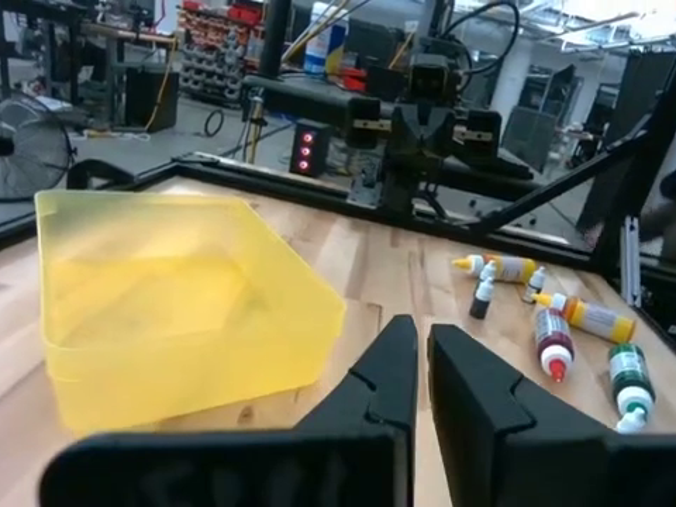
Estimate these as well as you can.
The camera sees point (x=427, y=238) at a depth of 29.7 inches.
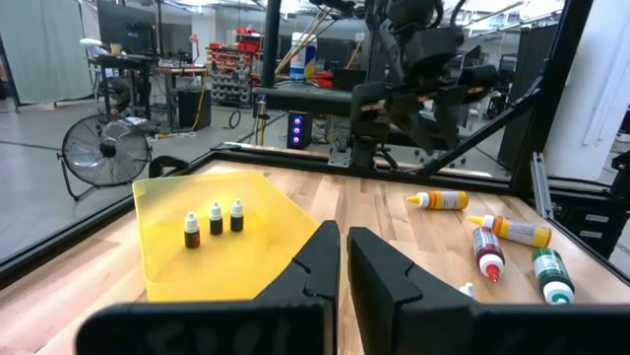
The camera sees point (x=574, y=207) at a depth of 30.1 inches.
